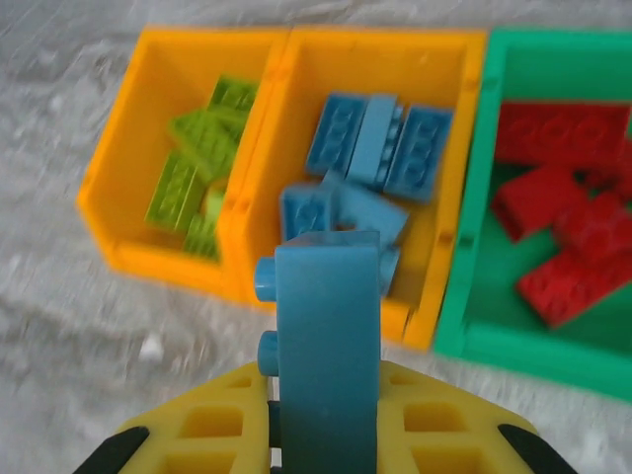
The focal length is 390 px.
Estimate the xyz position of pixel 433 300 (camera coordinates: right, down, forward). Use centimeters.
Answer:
(6.0, 3.3, 19.9)

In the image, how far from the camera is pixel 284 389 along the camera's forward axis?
77 millimetres

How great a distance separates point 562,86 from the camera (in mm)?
223

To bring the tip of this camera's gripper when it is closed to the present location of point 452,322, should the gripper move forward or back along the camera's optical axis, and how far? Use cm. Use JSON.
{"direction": "forward", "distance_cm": 10.8}

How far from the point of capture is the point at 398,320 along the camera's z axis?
0.220 m

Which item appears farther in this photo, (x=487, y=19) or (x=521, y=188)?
(x=487, y=19)

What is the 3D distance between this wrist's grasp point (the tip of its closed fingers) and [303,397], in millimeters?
17

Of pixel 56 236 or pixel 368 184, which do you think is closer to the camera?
pixel 368 184

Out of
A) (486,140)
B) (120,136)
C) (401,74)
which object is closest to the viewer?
(486,140)

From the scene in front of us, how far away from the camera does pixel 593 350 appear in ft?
0.626

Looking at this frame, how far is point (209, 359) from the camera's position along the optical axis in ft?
0.947

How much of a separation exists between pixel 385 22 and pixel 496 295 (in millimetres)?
241

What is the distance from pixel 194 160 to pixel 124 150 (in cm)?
4.8

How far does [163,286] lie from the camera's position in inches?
12.40

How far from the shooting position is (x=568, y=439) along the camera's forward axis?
0.724 ft

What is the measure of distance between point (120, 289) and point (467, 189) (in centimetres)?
28.4

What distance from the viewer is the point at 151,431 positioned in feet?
0.205

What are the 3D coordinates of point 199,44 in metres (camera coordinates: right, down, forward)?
(-0.083, -0.136, 0.271)

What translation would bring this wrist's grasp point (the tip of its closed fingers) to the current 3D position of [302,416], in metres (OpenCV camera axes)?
(-0.004, 0.001, -0.016)

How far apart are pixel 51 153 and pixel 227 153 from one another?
0.720ft

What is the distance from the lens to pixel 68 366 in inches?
12.54

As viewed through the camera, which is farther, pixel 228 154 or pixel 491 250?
pixel 228 154

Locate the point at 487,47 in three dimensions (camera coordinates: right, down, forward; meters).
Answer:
(0.094, -0.105, 0.211)

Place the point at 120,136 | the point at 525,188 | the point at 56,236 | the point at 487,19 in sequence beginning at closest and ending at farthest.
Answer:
the point at 525,188 → the point at 120,136 → the point at 487,19 → the point at 56,236

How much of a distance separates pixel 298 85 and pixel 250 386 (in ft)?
0.701

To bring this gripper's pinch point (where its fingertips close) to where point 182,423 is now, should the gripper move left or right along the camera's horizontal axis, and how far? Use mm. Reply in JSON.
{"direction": "left", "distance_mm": 24}

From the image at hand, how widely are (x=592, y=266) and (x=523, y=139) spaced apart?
0.082m
